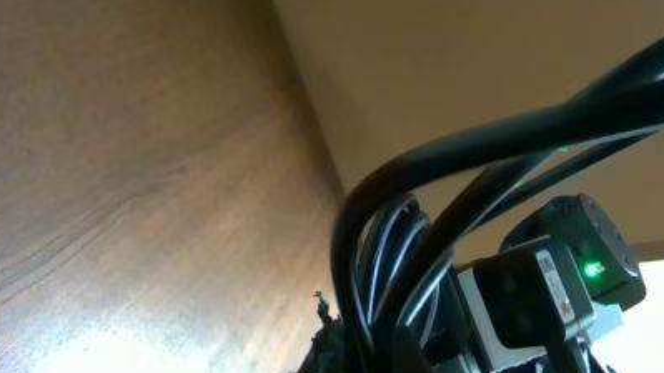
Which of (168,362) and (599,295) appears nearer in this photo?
(599,295)

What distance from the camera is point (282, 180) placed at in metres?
0.808

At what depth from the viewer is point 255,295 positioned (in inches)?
27.55

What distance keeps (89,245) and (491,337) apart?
0.369 meters

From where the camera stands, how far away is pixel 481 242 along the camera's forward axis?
34.38 inches

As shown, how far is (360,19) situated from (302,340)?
1.657ft

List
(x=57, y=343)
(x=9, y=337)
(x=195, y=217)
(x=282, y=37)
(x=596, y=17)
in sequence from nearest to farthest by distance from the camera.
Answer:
(x=9, y=337) → (x=57, y=343) → (x=195, y=217) → (x=596, y=17) → (x=282, y=37)

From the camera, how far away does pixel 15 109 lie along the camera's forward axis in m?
0.453

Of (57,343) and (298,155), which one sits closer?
(57,343)

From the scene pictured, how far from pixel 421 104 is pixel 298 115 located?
206 millimetres

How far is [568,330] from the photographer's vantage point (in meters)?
0.225

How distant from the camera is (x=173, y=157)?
0.610 meters

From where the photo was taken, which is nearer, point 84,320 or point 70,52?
point 84,320

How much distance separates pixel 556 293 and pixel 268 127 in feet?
2.028

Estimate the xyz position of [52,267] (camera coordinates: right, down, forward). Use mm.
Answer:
(-225, 65, 459)

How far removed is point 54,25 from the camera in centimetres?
49.9

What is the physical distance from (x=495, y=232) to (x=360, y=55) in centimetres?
36.4

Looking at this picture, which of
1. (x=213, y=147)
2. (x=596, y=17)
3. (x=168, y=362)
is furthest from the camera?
(x=596, y=17)

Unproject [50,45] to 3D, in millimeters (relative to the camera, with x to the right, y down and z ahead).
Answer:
(-247, -125, 492)

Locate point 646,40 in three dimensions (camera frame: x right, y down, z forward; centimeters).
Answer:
(45.9, -21.2, 74.1)

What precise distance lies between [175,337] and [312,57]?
52.7 centimetres

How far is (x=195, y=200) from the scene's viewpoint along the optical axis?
2.063 ft

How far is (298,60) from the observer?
0.928 m
